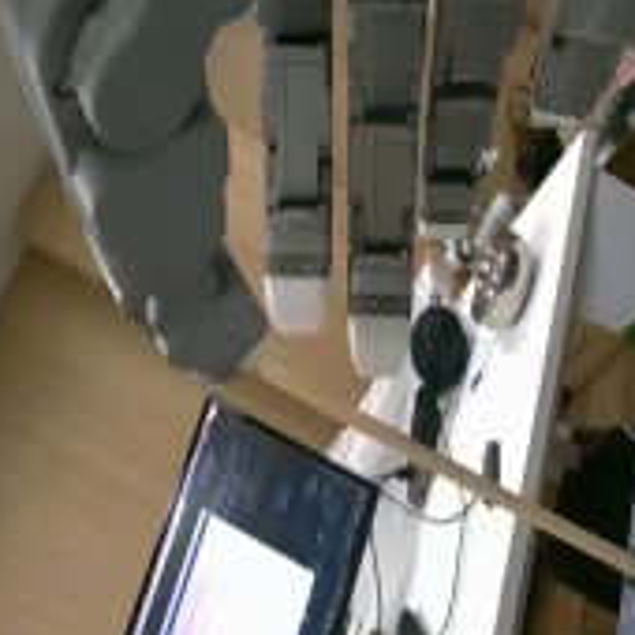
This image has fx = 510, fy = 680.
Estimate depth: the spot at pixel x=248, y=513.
Depth: 878 mm.
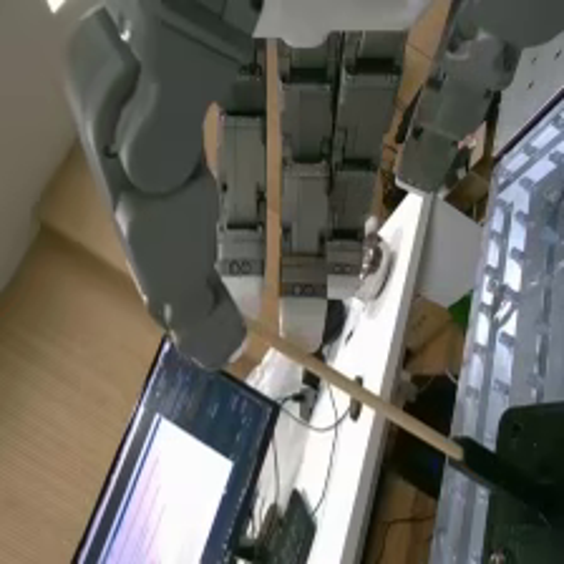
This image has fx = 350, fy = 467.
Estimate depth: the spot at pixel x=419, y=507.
Depth: 1416 mm.
